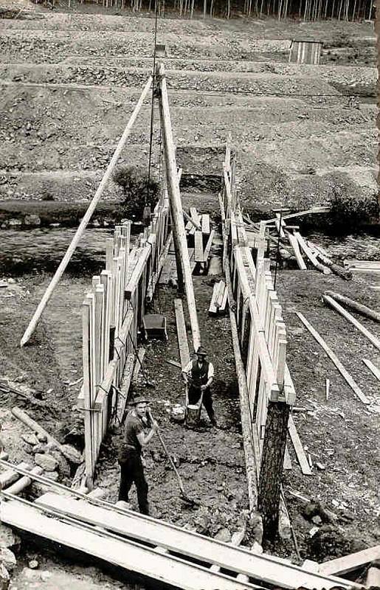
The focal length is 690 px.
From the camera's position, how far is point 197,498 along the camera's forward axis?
747cm

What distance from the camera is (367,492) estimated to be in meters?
8.00

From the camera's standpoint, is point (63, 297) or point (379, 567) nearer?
point (379, 567)

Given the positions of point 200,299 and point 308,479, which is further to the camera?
point 200,299

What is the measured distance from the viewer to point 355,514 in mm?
7570

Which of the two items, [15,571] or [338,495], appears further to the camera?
[338,495]

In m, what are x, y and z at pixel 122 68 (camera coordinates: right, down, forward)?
(-3.66, -12.36, 37.38)

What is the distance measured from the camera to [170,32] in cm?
4428

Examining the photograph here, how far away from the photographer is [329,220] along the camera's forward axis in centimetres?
2392

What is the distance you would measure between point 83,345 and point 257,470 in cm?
240

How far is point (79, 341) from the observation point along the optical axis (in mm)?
11859

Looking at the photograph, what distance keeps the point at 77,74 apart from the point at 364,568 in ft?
111

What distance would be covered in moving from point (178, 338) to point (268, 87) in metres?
27.9

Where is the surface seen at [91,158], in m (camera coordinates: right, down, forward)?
(-4.23, -5.90, 29.56)

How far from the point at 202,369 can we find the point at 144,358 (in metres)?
2.57

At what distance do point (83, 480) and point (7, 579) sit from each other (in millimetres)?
2118

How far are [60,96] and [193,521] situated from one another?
29.3 m

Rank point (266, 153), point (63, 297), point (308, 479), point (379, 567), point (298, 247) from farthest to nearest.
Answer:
point (266, 153), point (298, 247), point (63, 297), point (308, 479), point (379, 567)

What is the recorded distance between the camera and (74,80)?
3559 cm

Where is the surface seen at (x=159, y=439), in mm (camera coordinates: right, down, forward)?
(-386, 1806, 8547)

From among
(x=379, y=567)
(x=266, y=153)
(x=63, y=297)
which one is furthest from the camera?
(x=266, y=153)

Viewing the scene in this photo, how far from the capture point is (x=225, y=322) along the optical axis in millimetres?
13008

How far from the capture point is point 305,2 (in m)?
49.3
